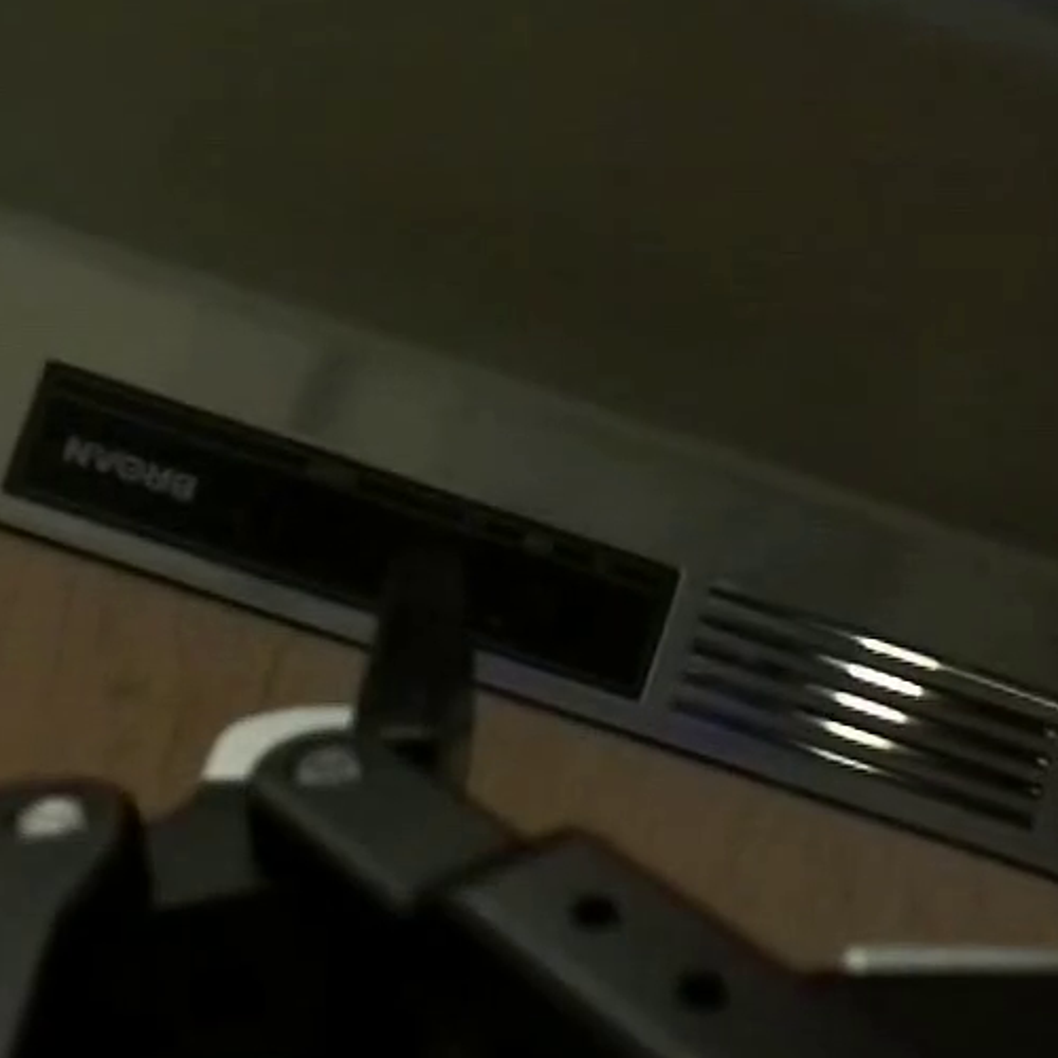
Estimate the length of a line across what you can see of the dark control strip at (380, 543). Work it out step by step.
Actual size ≈ 14.5 cm
Opposite edges: (23, 425), (658, 636)
Size in pixels = √((658 - 23)² + (636 - 425)²) = 669 px
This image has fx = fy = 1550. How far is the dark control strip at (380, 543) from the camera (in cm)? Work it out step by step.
Depth = focal length · actual size / size in pixels = 1550 · 14.5 / 669 = 33.6 cm
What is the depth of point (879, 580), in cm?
34.6
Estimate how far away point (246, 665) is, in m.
0.336
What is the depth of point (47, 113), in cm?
30.2
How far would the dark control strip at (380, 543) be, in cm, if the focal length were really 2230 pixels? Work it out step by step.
Depth = focal length · actual size / size in pixels = 2230 · 14.5 / 669 = 48.3 cm
